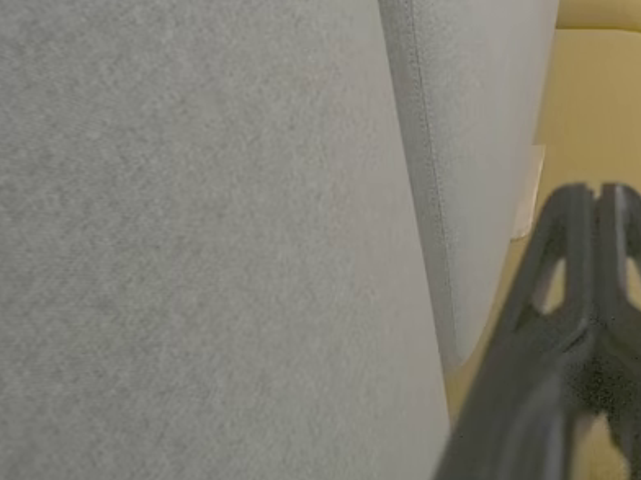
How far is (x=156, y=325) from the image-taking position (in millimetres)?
239

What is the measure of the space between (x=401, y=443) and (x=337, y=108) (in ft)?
0.646

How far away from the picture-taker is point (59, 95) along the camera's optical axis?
19.9 cm

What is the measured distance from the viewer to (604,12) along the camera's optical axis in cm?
171.0

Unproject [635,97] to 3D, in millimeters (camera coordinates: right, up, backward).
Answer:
(581, 267, -1429)

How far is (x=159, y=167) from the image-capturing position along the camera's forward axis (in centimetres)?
23.3

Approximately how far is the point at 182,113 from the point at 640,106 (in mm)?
1327

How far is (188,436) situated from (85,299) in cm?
6.4

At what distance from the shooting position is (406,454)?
0.468 metres

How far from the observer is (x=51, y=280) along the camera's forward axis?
0.203 m

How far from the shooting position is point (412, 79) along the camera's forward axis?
2.203ft

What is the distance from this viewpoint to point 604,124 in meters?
1.367

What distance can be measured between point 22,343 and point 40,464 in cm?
2.8

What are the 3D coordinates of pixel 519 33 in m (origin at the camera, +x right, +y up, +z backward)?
(0.232, 0.252, -0.948)

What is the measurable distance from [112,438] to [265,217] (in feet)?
0.292

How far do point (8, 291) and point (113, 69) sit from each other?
56mm

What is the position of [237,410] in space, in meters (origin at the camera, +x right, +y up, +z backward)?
(-0.024, -0.053, -0.283)

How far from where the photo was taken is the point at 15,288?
0.194 metres
